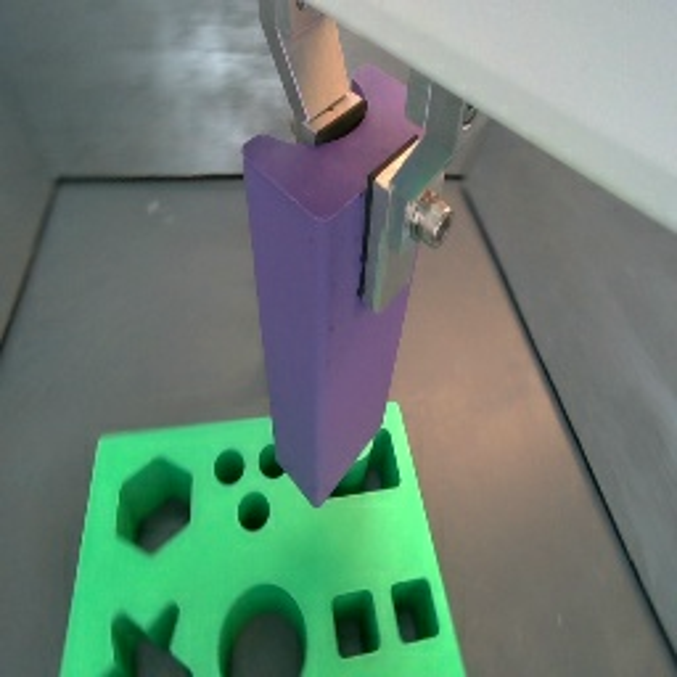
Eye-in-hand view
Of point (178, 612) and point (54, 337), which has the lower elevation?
Point (54, 337) is lower.
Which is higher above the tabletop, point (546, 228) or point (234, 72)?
Point (234, 72) is higher.
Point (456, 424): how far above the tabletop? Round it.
It's 0 centimetres up.
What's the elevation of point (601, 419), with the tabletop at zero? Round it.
Its height is 2 centimetres.
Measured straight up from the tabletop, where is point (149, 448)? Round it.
It's 5 centimetres up.
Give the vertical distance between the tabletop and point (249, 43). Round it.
Its height is 11 centimetres.
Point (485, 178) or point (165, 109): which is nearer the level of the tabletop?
Point (485, 178) is lower.
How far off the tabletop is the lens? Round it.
It's 33 centimetres up.
